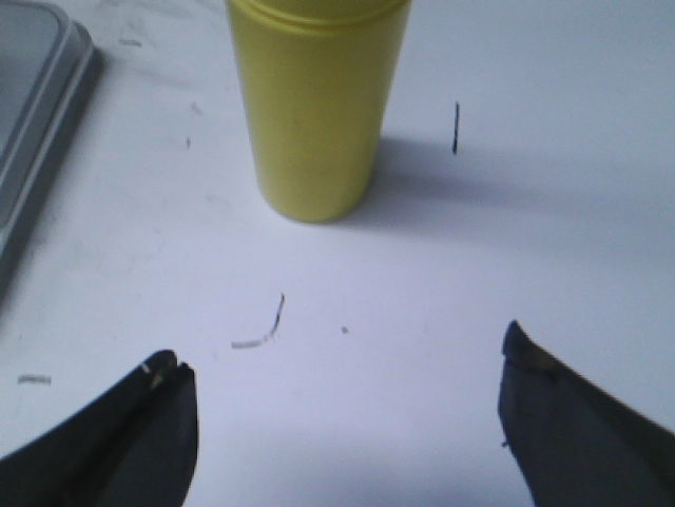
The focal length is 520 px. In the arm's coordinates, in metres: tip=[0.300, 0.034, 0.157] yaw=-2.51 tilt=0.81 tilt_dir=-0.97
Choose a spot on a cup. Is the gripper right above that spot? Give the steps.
Cup: pixel (314, 58)
Spot straight below the gripper: (338, 440)
Error right in the image ≈ -0.007 m
Error up in the image ≈ 0.102 m
Image right, in the arm's axes = (cos(yaw), sin(yaw)) = (cos(-2.51), sin(-2.51)) = (-0.807, -0.590)
Image up, in the arm's axes = (-sin(yaw), cos(yaw)) = (0.590, -0.807)
Move = error right × image right + error up × image up = -0.007 × (-0.807, -0.590) + 0.102 × (0.590, -0.807) = (0.066, -0.078) m
Goal = tip + move = (0.300, 0.034) + (0.066, -0.078) = (0.366, -0.044) m
Length of the move = √(0.066² + (-0.078)²) = 0.102 m
Lined up (within 0.02 m)? 0.102 ≥ 0.02, so no
